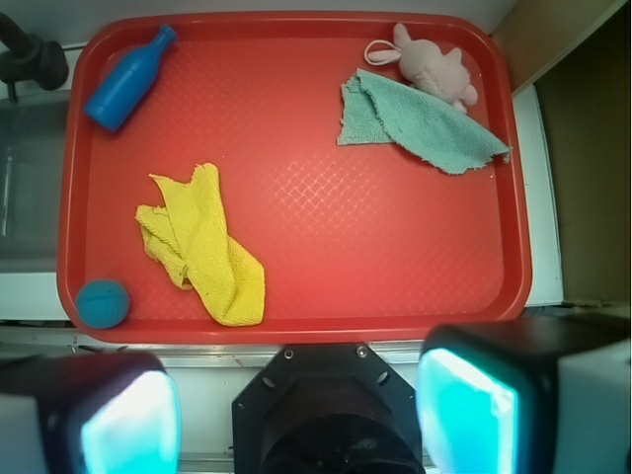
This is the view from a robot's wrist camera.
In this picture, how far from the camera is the tray located at (326, 247)?
(A) 0.136 meters (B) 0.295 meters
B
I'd like to know the distance between the spot at pixel (595, 113) and the spot at pixel (157, 241).
(A) 0.389 meters (B) 0.219 meters (C) 0.070 meters (D) 0.124 meters
A
distance from camera to the spot at pixel (232, 288)?
(A) 0.103 meters (B) 0.260 meters (C) 0.163 meters (D) 0.064 meters
B
Please tell me the depth of the spot at pixel (382, 198) as seen from the camera.
(A) 0.622 meters (B) 2.682 meters (C) 0.300 meters (D) 1.291 meters
C
Find the depth of the spot at pixel (180, 302).
(A) 0.108 meters (B) 0.463 meters (C) 0.175 meters (D) 0.285 meters
D
What distance is the spot at pixel (157, 241) from the camera at?
(A) 0.269 meters (B) 0.074 meters (C) 0.513 meters (D) 0.140 meters
A
